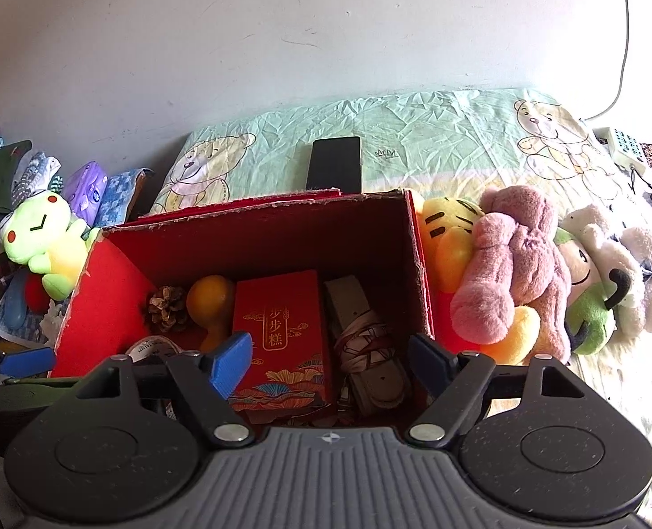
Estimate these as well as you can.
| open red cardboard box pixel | column 108, row 277 |
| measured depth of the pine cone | 0.33 meters |
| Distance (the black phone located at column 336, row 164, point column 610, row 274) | 0.37 meters |
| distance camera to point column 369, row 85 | 0.55 meters |
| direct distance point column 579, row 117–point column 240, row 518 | 0.71 meters |
